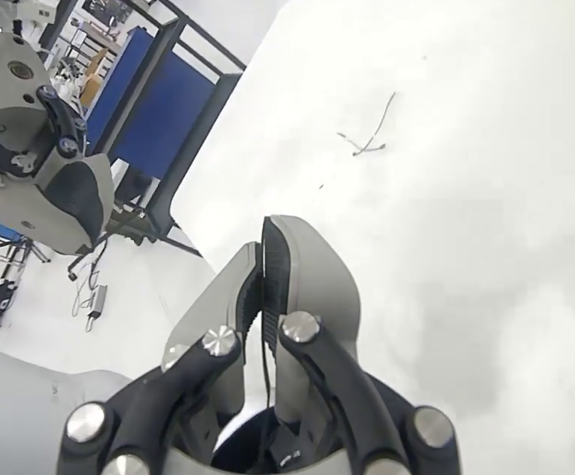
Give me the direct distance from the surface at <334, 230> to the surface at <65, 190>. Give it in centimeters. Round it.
33 cm
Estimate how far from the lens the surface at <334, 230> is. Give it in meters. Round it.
0.45 m
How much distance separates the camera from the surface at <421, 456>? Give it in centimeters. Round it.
7 cm
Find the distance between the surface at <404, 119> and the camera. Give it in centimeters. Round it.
45 cm
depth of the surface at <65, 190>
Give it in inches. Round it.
7 in
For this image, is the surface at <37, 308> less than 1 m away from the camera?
no
